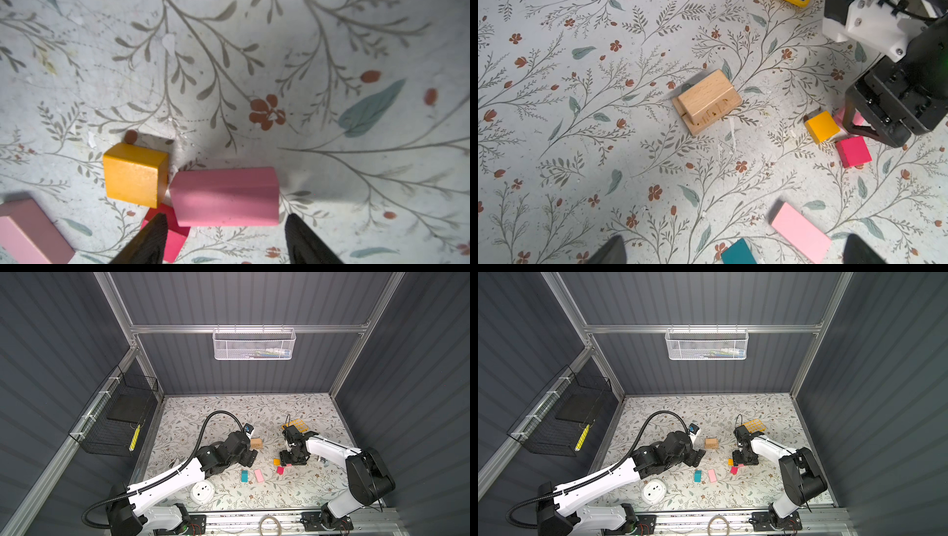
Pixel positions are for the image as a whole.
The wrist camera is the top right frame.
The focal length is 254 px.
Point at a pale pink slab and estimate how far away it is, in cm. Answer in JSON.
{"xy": [800, 239], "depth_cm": 26.8}
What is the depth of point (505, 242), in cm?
27.3
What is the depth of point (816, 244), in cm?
26.7
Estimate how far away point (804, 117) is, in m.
0.331
